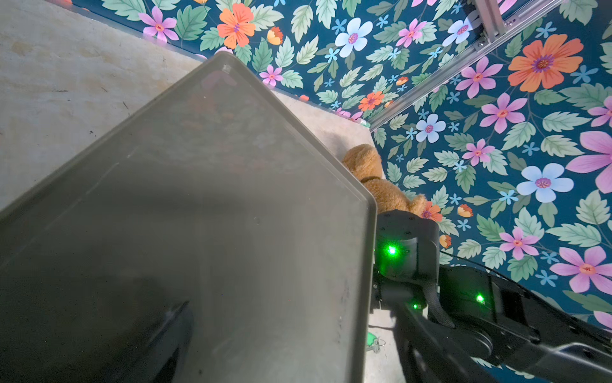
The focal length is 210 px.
Input: What left-right shift would put the TCP in line with the brown teddy bear, in cm? Round it. Answer in JSON. Use signs: + is left.
Output: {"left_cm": -15}
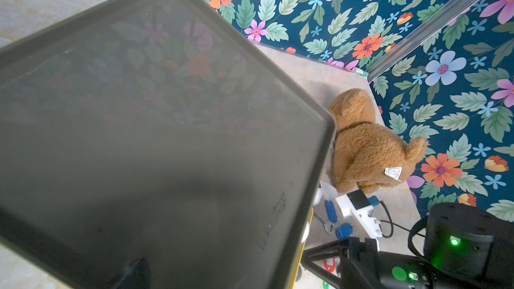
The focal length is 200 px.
Input: What left-right shift would put the TCP in line with the brown teddy bear, in cm? Round it. Answer in JSON. Count left as positive.
Output: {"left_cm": -25}
